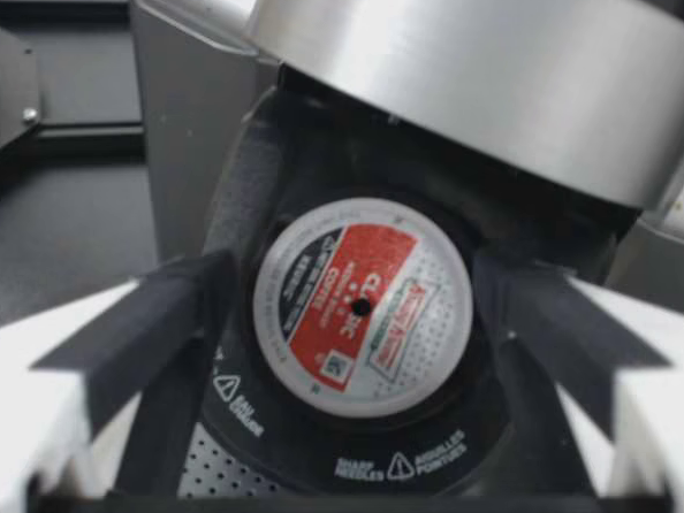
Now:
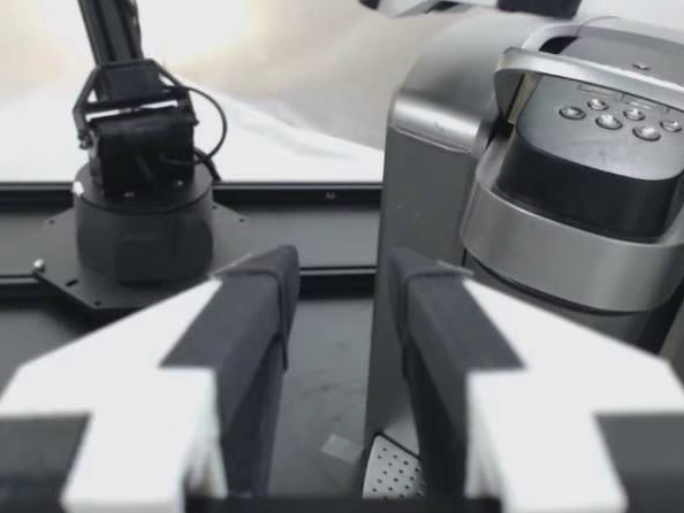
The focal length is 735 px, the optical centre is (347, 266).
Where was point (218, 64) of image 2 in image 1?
out of view
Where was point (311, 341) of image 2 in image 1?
[116, 228]
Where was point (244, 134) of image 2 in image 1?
out of view
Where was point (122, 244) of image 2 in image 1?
out of view
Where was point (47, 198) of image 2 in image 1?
out of view
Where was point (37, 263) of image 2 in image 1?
out of view
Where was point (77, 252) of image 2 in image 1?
out of view
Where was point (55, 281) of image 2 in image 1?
out of view
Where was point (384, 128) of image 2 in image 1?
out of view
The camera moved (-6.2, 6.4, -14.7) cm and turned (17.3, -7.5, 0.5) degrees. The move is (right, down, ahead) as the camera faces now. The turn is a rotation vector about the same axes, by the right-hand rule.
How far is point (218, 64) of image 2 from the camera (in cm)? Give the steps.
Match in image 1: out of view, so can't triangulate
Estimated depth ≈ 104.4 cm
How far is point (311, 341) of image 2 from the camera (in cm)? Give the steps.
Match in image 1: (116, 228)
Lens distortion: small
Corrected for the turn = (116, 228) rotated by (-17.3, 7.5, -0.5) degrees = (214, 453)
Parallax in y = 453 − 341 = 112 px
Pixels from centre = 453 − 266 = 187 px
Depth = (focal length × move down − pixels from centre × move ahead) / parallax = (735 × 6.4 − 187 × (-14.7)) / 112 = (4704 − (-2748.9)) / 112 = 7452.9 / 112 = 66.5 cm
